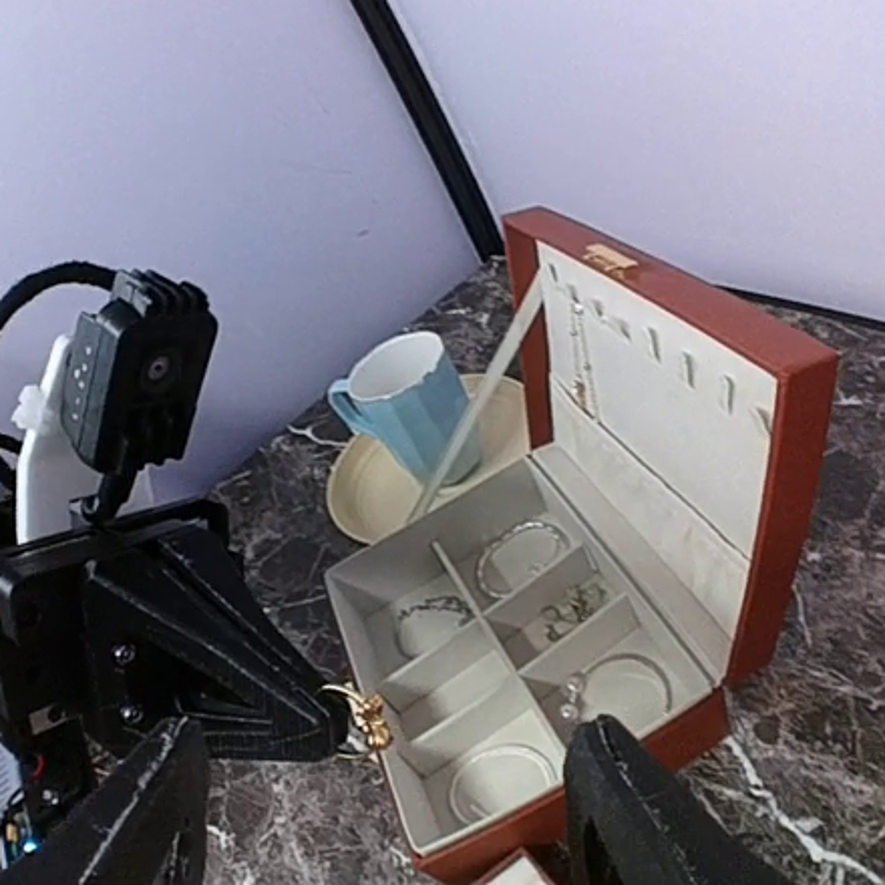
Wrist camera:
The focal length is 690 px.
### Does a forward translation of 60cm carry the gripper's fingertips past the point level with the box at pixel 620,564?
Yes

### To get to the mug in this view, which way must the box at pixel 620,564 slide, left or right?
left

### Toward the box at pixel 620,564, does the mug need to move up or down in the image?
down

